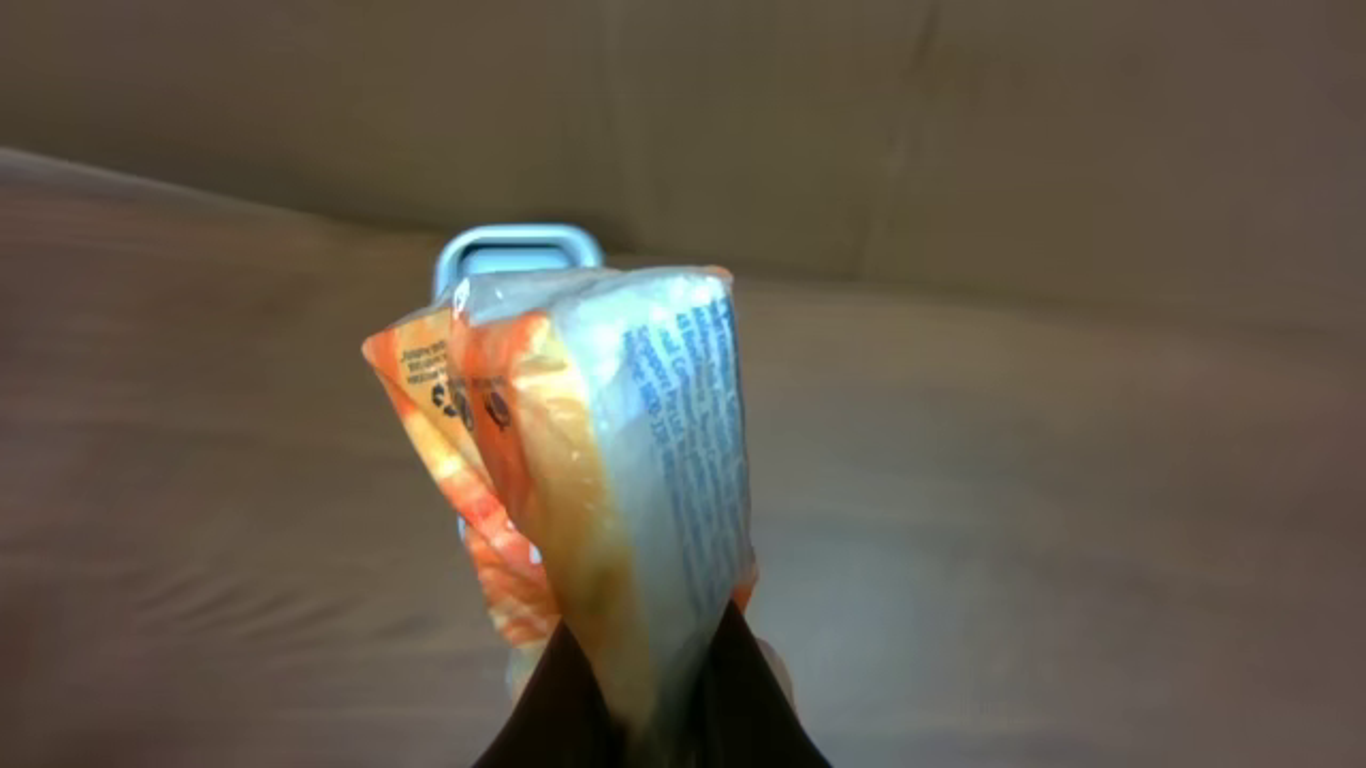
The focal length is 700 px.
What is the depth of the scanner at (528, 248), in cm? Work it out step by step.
Real span: about 8.6 cm
Edge pixels: (436, 267), (591, 236)
Span in the image = sqrt((591 - 436)^2 + (267 - 236)^2) = 158 px
Depth = focal length * real span / span in the image = 700 * 8.6 / 158 = 38.1 cm
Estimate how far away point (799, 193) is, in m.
0.40
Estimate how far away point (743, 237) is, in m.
0.44
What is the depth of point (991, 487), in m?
0.40
